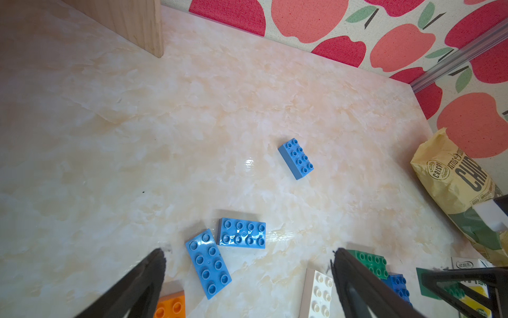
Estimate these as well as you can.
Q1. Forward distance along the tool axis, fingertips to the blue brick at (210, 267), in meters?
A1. 0.069

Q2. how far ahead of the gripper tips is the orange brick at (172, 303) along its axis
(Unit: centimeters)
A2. 3.9

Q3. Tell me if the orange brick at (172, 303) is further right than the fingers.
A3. No

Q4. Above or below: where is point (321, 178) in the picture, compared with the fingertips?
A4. Above

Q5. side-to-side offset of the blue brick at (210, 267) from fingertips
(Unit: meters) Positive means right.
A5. -0.048

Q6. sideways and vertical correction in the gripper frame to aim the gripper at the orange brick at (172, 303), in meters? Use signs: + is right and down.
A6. -0.083, 0.126

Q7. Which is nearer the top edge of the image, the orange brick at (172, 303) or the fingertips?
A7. The fingertips

